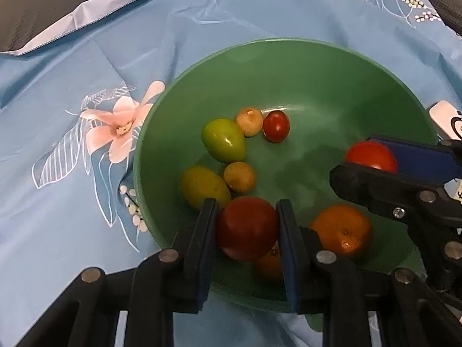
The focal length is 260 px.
1. Is the breadth of the small red tomato at pixel [276, 126] smaller than 60 millimetres?
A) Yes B) No
A
2. quick check: the dark red tomato at pixel [248, 233] or the small red tomato at pixel [276, 126] closer to cam?
A) the dark red tomato B) the small red tomato
A
3. Compute the depth of the green bowl in camera coordinates.
A) 107 millimetres B) 214 millimetres C) 53 millimetres
B
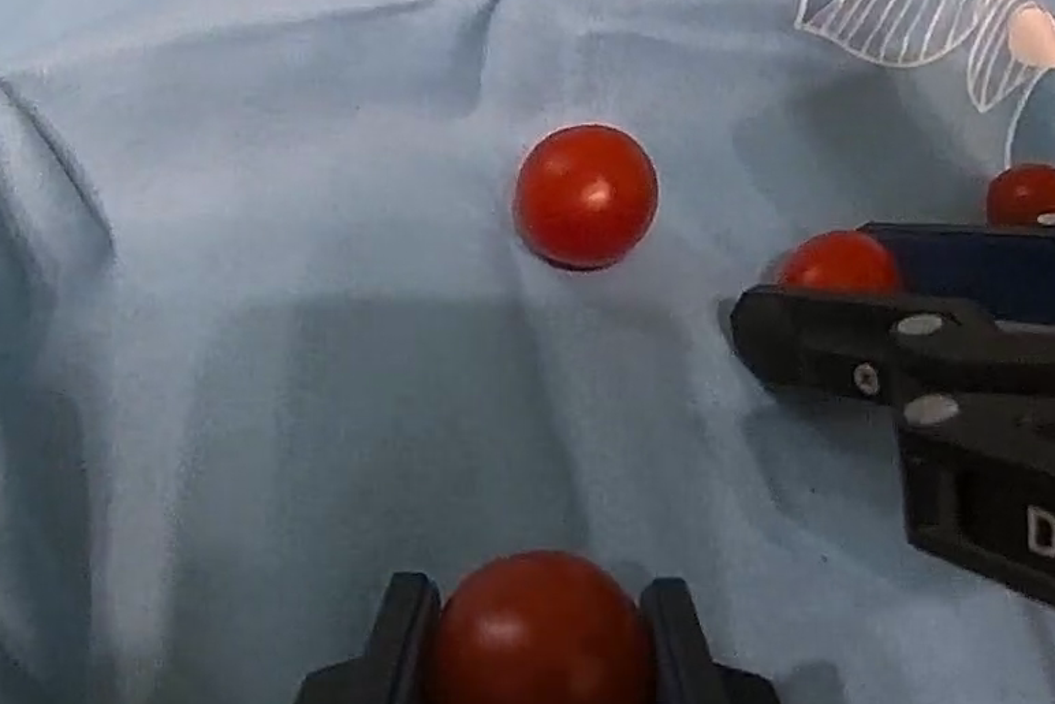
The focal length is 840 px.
4. Is the breadth of the loose tomato smaller than 11 millimetres?
A) No B) Yes
A
5. Compute the depth of the loose tomato in camera coordinates.
A) 150 millimetres B) 59 millimetres C) 94 millimetres
A
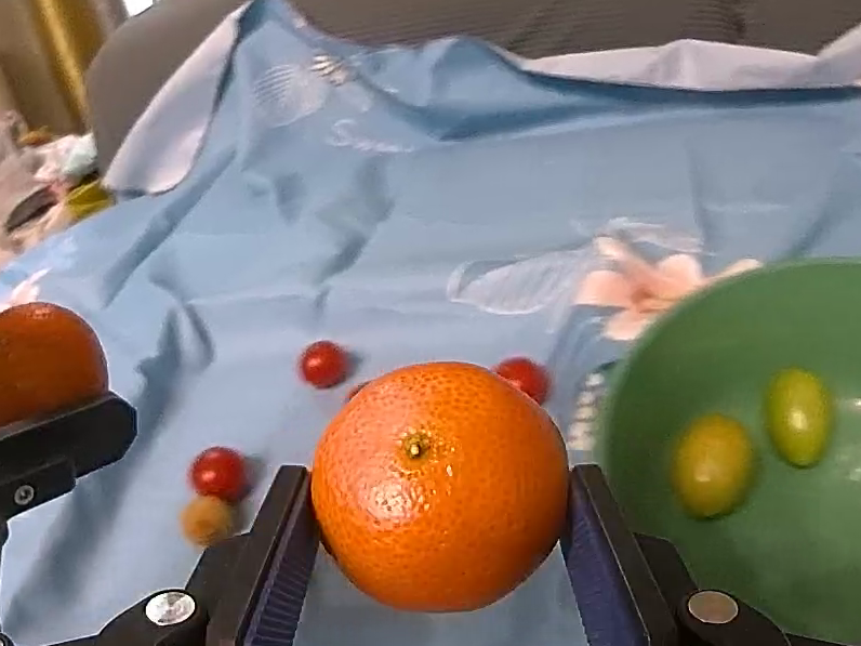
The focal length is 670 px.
6. Is the breadth of the lighter orange smaller than 27 millimetres?
A) No B) Yes
A
7. Compute the depth of the lighter orange in camera coordinates.
A) 48 millimetres B) 68 millimetres C) 136 millimetres D) 96 millimetres
D
